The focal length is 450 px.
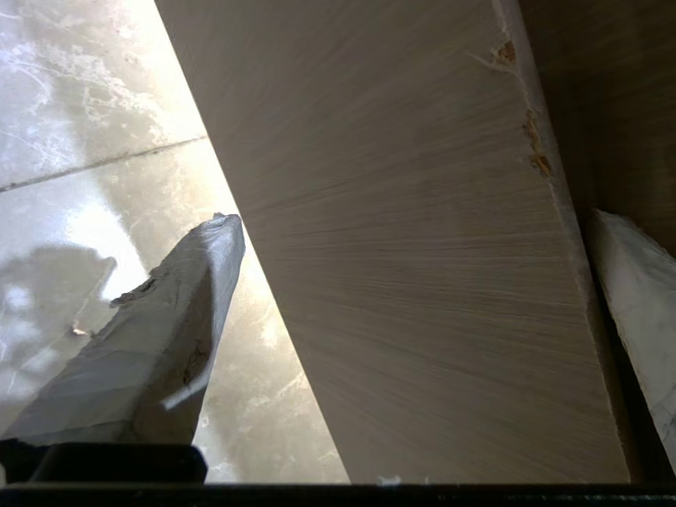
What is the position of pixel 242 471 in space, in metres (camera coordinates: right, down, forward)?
(-0.104, 0.243, 0.514)

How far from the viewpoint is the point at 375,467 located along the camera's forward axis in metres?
0.252

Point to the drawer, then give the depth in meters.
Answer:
(386,141), 0.139 meters

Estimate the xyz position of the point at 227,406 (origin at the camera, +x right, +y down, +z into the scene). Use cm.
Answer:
(-11.9, 16.7, 50.7)

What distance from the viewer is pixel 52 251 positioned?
0.441m

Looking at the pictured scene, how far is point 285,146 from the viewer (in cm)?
19.6

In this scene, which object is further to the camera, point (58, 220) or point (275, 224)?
point (58, 220)

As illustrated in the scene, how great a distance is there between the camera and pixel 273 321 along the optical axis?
53.3 cm

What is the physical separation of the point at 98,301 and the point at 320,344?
0.995 ft

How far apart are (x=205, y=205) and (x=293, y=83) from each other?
13.80 inches

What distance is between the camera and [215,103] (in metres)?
0.245

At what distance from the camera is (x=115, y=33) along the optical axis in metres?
0.465

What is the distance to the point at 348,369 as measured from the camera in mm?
228

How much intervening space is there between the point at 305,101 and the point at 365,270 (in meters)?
0.067

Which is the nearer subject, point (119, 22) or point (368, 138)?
point (368, 138)

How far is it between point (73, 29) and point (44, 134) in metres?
0.104

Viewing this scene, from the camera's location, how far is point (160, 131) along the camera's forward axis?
481 mm
